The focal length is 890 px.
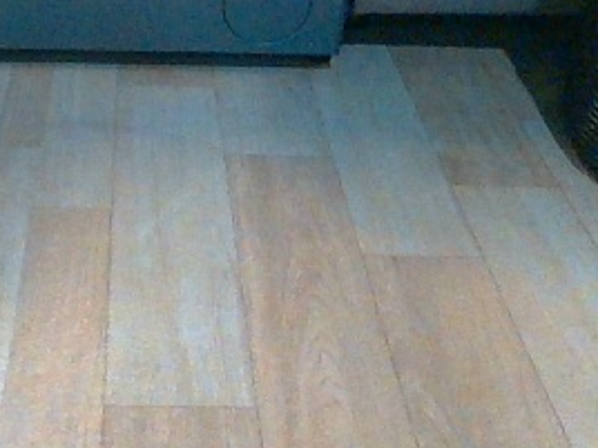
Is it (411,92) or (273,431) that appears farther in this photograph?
(411,92)

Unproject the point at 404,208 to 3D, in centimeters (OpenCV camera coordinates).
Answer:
(11.5, -2.0, 102.5)

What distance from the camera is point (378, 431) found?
79.6 centimetres

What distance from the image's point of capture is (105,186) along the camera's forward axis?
97.6 cm

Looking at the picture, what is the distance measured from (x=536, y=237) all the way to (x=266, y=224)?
0.30 metres

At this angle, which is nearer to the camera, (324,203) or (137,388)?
(137,388)

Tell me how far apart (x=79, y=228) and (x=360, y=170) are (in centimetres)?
33.8

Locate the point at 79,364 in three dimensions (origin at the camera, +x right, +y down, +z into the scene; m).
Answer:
(-0.196, 0.125, 0.793)

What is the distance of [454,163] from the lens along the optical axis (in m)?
1.10

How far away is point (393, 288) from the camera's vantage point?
932mm

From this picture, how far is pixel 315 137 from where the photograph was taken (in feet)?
3.59

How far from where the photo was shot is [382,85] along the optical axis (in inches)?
47.28

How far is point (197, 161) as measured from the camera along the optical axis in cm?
102.7

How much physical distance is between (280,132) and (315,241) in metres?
0.19

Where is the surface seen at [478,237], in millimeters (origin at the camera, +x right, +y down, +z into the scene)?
(191, 12, 1009)

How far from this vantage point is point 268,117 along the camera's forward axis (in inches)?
43.80

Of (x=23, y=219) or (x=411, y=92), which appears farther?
(x=411, y=92)

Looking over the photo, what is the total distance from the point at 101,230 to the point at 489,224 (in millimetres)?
426

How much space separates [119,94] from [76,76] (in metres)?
0.07

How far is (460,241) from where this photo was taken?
99.9cm

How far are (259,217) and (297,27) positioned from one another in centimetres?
30.4
